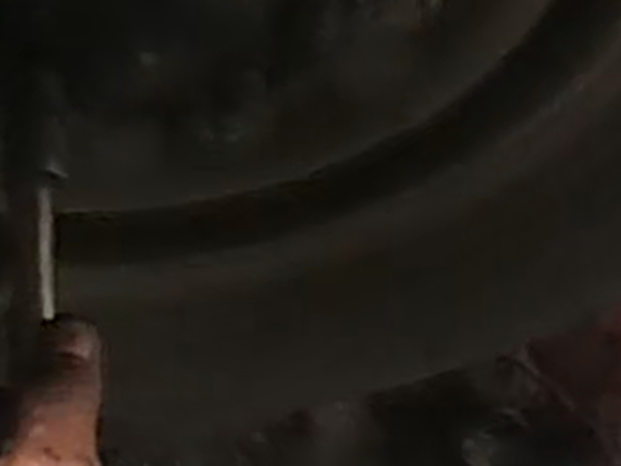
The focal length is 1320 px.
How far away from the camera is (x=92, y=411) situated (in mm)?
381

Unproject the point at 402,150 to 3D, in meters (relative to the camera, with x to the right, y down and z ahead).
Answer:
(0.041, -0.037, 0.582)

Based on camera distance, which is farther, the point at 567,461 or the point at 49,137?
the point at 567,461

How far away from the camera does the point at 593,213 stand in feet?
2.01

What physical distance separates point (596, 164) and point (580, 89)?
0.177ft

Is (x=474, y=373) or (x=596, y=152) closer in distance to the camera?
(x=596, y=152)

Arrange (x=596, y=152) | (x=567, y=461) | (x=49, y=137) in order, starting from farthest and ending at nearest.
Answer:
(x=567, y=461), (x=596, y=152), (x=49, y=137)

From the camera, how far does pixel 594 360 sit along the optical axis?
80.9 centimetres

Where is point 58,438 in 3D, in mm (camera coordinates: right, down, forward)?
(-68, 55, 363)

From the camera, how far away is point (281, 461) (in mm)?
797

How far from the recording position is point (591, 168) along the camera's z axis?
1.901 feet

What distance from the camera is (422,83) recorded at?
54.8cm

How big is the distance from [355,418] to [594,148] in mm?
293

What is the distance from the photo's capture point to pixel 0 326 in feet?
1.33

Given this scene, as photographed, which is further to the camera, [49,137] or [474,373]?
[474,373]

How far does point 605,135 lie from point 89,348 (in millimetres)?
257

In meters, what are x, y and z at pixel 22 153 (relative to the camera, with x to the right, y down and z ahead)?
(-0.093, -0.026, 0.432)

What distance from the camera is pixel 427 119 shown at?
56.4 cm

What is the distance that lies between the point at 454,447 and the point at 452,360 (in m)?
0.10

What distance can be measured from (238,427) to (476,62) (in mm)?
344

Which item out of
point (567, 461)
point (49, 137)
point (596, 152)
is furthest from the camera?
point (567, 461)

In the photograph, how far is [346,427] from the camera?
799mm

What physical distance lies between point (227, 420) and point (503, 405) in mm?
165
